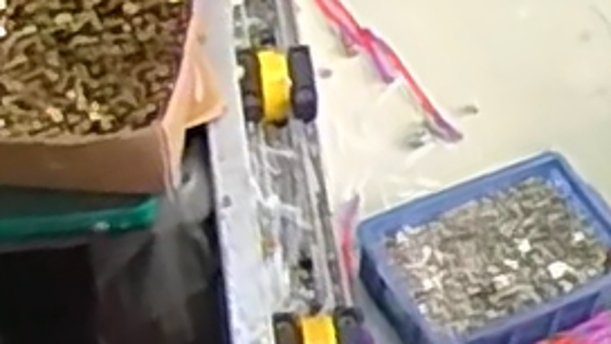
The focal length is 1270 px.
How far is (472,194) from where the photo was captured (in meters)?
0.783

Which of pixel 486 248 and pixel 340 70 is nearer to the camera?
pixel 486 248

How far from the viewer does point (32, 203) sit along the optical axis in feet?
2.350

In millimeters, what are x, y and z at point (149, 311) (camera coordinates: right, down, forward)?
(-93, 83, 754)

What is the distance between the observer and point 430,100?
0.889 metres

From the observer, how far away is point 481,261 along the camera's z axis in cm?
76.2

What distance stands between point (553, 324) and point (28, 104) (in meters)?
0.334

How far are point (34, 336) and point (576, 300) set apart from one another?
439mm

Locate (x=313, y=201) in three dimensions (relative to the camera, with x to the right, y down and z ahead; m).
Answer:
(0.005, 0.018, 0.790)

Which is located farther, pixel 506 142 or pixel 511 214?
pixel 506 142

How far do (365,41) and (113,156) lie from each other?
0.962 feet

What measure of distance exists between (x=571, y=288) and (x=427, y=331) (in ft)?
0.288

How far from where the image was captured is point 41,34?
2.517ft

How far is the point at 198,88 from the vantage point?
2.520 ft

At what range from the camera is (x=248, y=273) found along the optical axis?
0.694m

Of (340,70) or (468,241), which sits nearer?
(468,241)

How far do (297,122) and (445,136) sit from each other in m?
0.110

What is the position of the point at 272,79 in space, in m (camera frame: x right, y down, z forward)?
(-0.021, -0.060, 0.833)

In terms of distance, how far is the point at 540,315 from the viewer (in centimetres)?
71.7

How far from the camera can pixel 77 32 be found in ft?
2.518

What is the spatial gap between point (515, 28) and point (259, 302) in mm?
371
